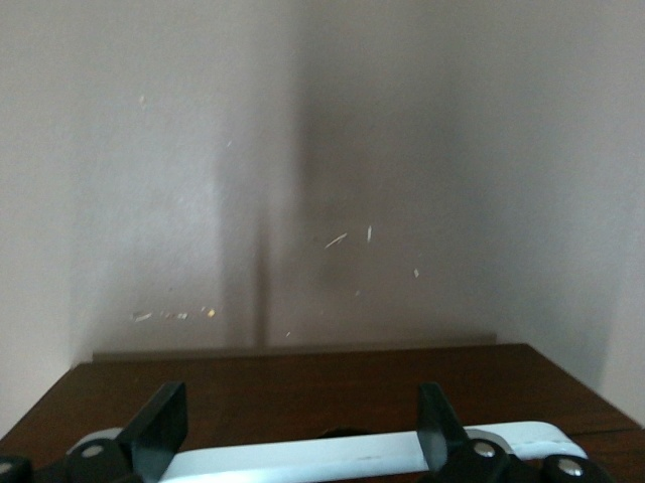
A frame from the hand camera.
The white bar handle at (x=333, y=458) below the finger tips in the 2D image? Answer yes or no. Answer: yes
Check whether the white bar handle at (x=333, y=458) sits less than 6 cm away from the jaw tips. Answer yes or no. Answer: yes
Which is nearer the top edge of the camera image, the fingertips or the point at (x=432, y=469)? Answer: the fingertips
